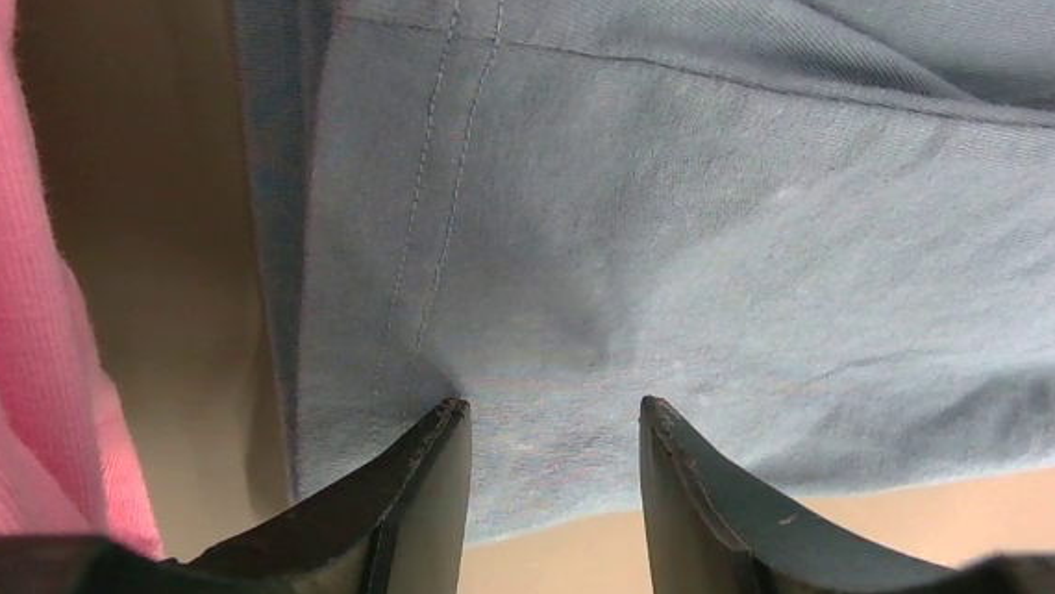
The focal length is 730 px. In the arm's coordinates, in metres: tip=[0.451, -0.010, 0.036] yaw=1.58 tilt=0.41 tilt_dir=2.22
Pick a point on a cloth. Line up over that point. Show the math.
Cloth: pixel (39, 445)
Going straight down, the gripper lands at: (541, 392)
Offset right in the picture: about -0.072 m
Offset up in the picture: about 0.044 m (measured parallel to the ground, though from here the point appears below the landing spot)
Picture right, in the arm's axes = (cos(yaw), sin(yaw)) = (cos(1.58), sin(1.58)) = (-0.009, 1.000)
Picture up, in the arm's axes = (-sin(yaw), cos(yaw)) = (-1.000, -0.009)
Move = offset right * picture right + offset up * picture up = -0.072 * (-0.009, 1.000) + 0.044 * (-1.000, -0.009) = (-0.043, -0.072) m
Goal = tip + move = (0.451, -0.010) + (-0.043, -0.072) = (0.408, -0.082) m
Length of the move = sqrt((-0.043)^2 + (-0.072)^2) = 0.084 m
Lined up before the move (within 0.02 m)? 0.084 >= 0.02, so no
